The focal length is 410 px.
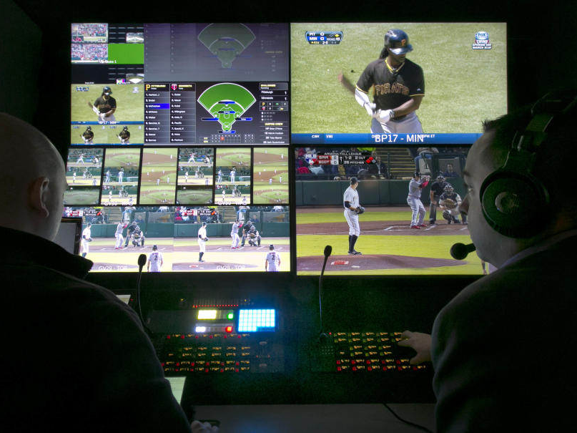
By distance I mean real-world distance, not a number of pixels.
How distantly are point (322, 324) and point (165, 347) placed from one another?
2.07ft

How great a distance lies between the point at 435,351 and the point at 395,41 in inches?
63.7

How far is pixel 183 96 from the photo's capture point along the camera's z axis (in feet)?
6.31

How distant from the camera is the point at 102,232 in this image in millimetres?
1839

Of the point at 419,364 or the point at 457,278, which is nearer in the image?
the point at 419,364

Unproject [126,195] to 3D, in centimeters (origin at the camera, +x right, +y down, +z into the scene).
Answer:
(-74, -9, 187)

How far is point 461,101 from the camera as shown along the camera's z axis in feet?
6.37

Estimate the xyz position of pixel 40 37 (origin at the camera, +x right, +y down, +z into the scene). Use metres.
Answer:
(-1.23, -0.88, 2.02)

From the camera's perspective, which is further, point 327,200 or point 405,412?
point 327,200

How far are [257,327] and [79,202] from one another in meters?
1.00

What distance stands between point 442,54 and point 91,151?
1.70m

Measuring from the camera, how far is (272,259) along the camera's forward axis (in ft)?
6.04

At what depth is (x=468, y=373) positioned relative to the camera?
610 mm

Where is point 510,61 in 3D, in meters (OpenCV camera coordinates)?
(1.05, -0.73, 1.99)

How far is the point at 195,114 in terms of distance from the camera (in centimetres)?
192

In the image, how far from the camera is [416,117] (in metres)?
1.94

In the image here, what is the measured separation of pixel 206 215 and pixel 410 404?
1114 millimetres

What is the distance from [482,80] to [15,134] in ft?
6.17

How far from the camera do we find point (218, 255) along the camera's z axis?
1.83 meters

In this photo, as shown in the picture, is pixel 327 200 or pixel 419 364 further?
pixel 327 200

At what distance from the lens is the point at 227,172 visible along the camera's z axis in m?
1.89
